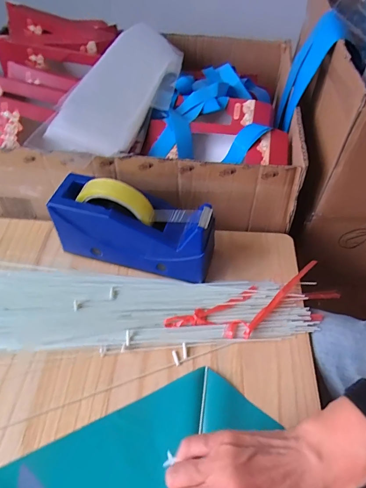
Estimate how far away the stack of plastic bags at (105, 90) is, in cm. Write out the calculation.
Edges: (155, 30), (52, 149)
Physical size ≈ 24.5 cm
Apparent size = √((155 - 52)² + (149 - 30)²) = 157 px
Focal length ≈ 330 px
Distance = focal length · physical size / apparent size = 330 · 24.5 / 157 = 51.5 cm
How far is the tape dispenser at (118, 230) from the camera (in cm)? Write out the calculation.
Edges: (46, 207), (214, 247)
Physical size ≈ 21.8 cm
Apparent size = √((214 - 46)² + (247 - 207)²) = 173 px
Distance = focal length · physical size / apparent size = 330 · 21.8 / 173 = 41.6 cm
